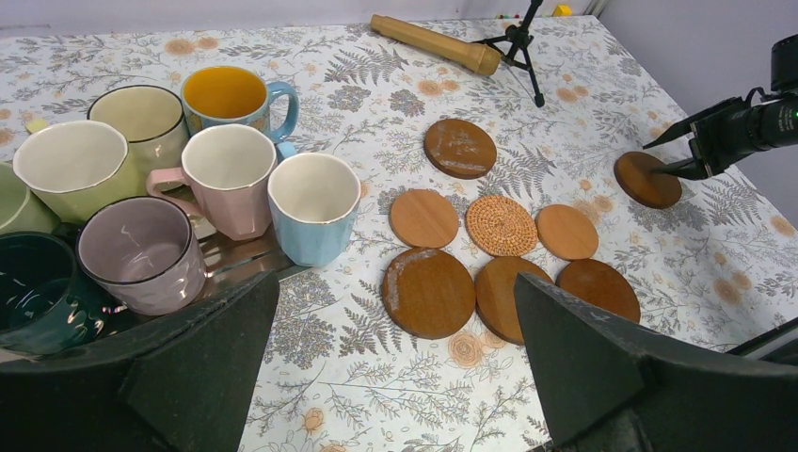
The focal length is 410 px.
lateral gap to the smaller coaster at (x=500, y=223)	right by 13.4 cm
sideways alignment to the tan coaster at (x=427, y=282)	right by 3.3 cm
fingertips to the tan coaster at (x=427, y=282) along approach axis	17.1 cm
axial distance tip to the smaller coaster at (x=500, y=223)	27.2 cm
